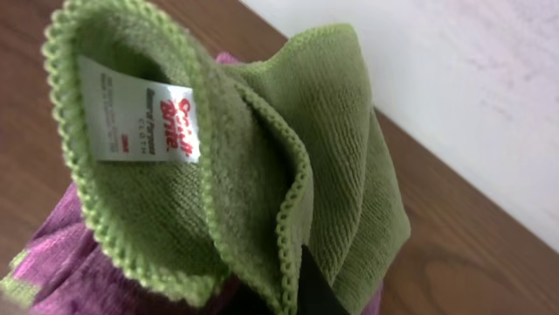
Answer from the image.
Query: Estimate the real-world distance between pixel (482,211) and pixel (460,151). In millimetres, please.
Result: roughly 64 millimetres
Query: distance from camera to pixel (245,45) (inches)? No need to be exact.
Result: roughly 10 inches
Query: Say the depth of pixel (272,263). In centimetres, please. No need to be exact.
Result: roughly 7 centimetres
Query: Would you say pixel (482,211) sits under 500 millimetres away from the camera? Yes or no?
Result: yes
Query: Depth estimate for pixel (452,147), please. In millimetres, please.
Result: roughly 301 millimetres
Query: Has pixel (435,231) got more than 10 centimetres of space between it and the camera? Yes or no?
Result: yes
